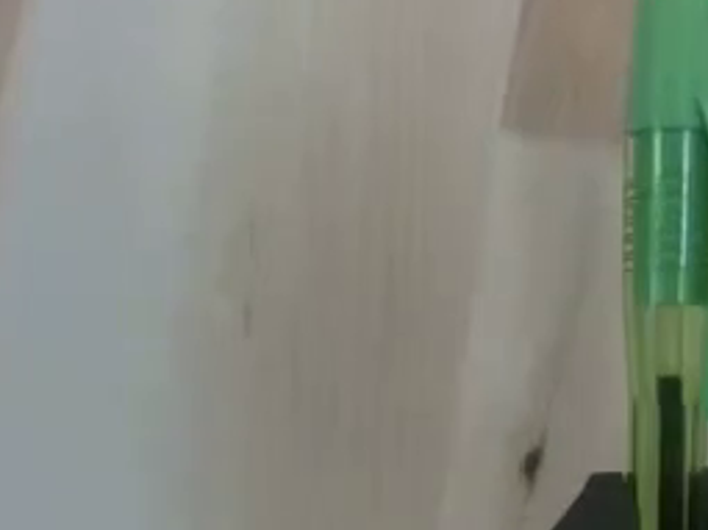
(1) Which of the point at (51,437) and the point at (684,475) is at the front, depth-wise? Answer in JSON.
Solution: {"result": "point at (684,475)"}
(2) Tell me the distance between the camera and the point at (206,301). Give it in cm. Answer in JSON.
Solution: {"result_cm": 14.7}
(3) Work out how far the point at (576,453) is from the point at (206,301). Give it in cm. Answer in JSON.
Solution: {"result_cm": 6.1}
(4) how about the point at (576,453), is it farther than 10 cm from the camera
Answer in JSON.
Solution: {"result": true}
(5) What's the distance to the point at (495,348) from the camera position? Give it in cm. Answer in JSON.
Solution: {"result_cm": 13.7}
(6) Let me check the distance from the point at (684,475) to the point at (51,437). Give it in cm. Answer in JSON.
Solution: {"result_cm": 10.1}
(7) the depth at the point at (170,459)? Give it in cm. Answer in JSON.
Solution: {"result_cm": 14.7}
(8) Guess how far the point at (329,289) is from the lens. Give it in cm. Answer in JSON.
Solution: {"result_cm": 14.3}
